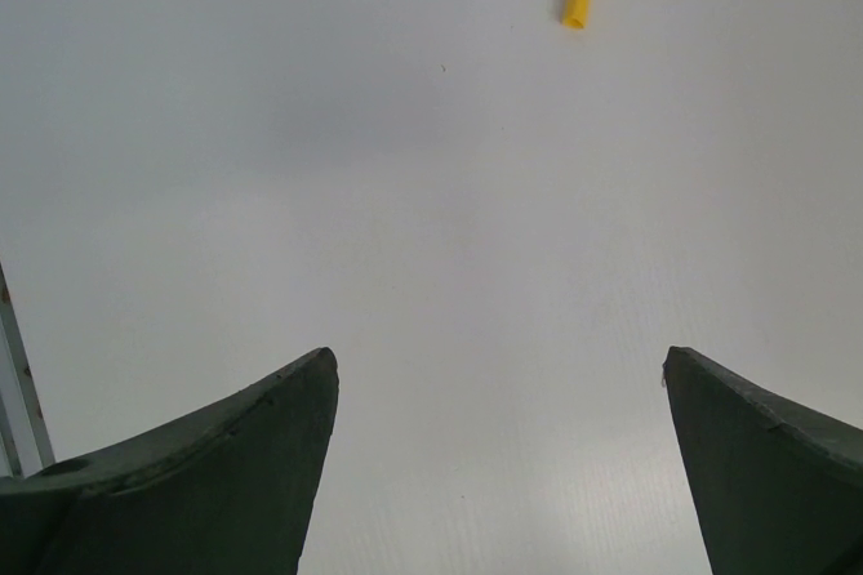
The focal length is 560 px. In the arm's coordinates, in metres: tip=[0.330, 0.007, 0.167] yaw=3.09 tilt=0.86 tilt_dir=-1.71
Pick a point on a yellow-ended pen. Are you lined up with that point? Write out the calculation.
Yellow-ended pen: pixel (575, 13)
Going straight down, the gripper lands at: (478, 318)
Gap right in the image ≈ 0.055 m
Gap up in the image ≈ 0.164 m
Image right, in the arm's axes = (cos(yaw), sin(yaw)) = (cos(3.09), sin(3.09)) = (-0.999, 0.052)
Image up, in the arm's axes = (-sin(yaw), cos(yaw)) = (-0.052, -0.999)
Move = gap right × image right + gap up × image up = 0.055 × (-0.999, 0.052) + 0.164 × (-0.052, -0.999) = (-0.063, -0.161) m
New position = tip + move = (0.330, 0.007) + (-0.063, -0.161) = (0.267, -0.154) m
Distance to move = √((-0.063)² + (-0.161)²) = 0.173 m
Lined up (within 0.02 m)? 0.173 ≥ 0.02, so no
